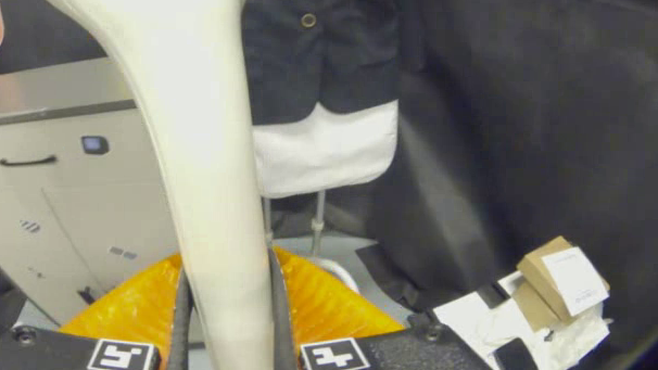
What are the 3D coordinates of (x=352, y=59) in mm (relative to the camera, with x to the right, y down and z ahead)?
(28, -140, 328)

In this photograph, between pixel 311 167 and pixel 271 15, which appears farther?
pixel 311 167

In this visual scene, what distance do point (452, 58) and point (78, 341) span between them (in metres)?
0.678

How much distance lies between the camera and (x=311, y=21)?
0.944 ft

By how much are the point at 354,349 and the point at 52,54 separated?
86.1 centimetres

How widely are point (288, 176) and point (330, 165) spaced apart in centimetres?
4.8

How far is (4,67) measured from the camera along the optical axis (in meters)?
0.511

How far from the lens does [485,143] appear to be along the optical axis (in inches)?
24.39

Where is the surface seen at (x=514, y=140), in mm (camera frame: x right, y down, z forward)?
(330, -65, 546)

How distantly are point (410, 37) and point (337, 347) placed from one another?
1.255ft

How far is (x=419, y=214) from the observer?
2.381ft

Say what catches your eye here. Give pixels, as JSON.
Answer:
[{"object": "cream garment steamer", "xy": [174, 87]}]

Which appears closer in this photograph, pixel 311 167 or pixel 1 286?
pixel 311 167

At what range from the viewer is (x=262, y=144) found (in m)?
0.327

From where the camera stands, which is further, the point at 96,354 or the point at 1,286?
the point at 1,286

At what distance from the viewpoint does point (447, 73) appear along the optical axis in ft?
2.034

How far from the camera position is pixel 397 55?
0.366 m

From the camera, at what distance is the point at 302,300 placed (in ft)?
0.367
